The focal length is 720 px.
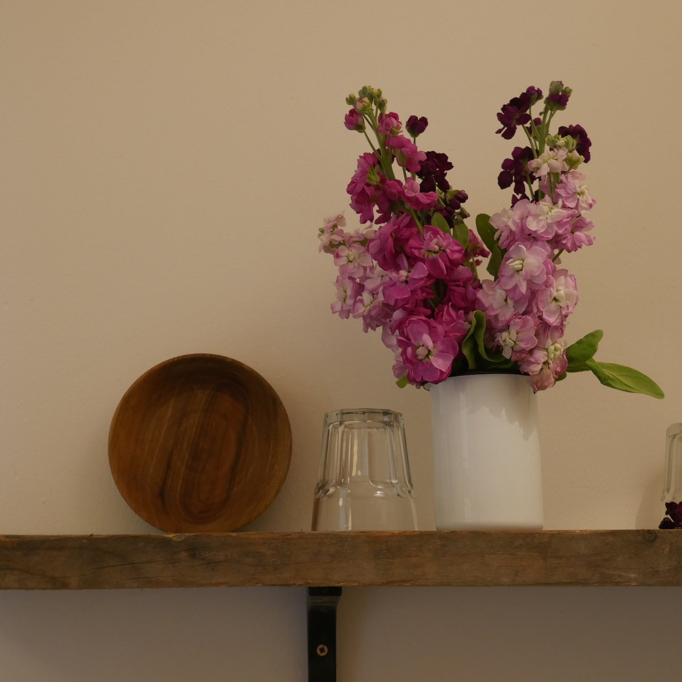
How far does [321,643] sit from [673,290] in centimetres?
64

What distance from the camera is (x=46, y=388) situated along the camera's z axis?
91 cm

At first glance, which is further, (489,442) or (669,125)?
(669,125)

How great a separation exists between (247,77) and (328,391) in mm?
451

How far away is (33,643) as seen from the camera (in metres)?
0.83

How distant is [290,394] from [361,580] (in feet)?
1.10

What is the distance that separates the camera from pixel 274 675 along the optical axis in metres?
0.84

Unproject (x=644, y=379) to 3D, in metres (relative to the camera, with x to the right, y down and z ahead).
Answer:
(0.31, 0.04, 0.75)

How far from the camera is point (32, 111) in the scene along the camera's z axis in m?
0.98

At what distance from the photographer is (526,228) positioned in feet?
2.29

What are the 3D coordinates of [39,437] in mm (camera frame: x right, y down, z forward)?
(-372, 119, 891)

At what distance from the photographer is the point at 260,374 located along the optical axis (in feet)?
2.93

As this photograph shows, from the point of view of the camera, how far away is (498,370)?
2.39 feet

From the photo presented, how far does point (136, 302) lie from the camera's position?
935 millimetres

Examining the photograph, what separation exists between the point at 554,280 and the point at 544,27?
53 centimetres

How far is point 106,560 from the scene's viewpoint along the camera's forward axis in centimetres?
62

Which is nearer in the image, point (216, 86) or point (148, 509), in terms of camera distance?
point (148, 509)

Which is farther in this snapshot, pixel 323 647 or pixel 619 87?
pixel 619 87

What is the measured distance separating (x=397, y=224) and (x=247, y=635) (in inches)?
20.0

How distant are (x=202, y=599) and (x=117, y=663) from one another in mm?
117

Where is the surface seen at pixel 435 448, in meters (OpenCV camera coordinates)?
(0.10, 0.11, 0.75)
